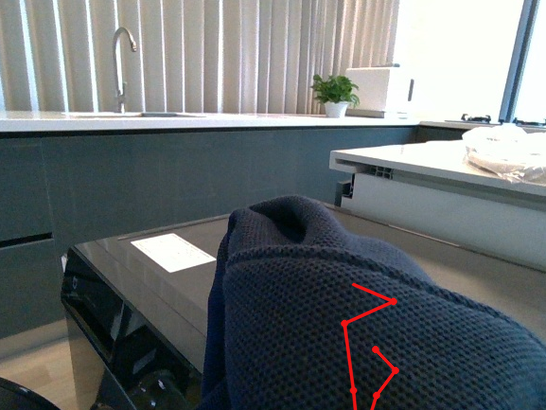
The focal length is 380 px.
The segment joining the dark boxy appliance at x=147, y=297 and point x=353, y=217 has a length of 0.500 m.
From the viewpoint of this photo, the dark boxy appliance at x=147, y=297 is 0.419 m away.
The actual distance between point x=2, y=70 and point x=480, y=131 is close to 1.785 m.
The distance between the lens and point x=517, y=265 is 0.571 m.
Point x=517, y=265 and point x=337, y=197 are 0.404 m apart.
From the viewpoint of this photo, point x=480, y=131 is 0.844 m away.
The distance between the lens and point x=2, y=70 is 1.557 m.
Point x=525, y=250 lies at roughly 0.612 m from the camera.
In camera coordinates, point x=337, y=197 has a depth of 0.891 m.
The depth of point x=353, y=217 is 0.802 m.
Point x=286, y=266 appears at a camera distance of 0.066 m.
